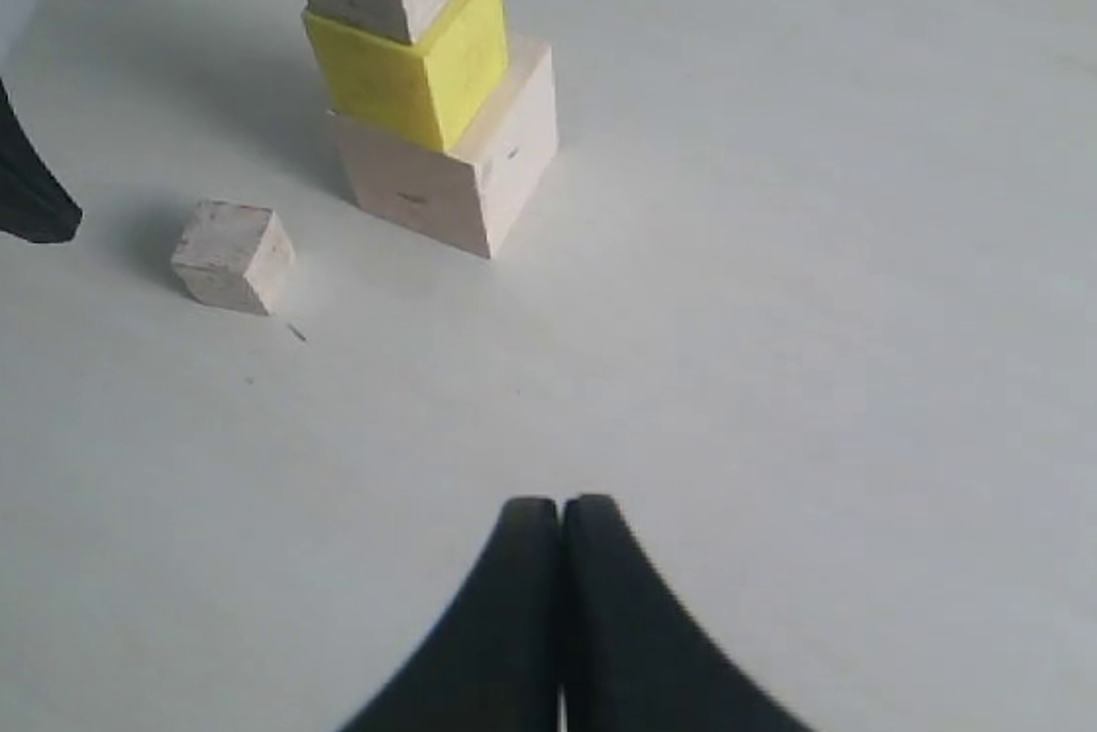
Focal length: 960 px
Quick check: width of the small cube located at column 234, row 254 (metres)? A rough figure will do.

about 0.05 metres

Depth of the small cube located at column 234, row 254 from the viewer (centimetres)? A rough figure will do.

about 46 centimetres

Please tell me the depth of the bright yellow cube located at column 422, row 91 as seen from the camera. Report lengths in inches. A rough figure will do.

about 16 inches

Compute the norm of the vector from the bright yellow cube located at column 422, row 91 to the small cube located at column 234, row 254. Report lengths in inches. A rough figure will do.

about 5 inches

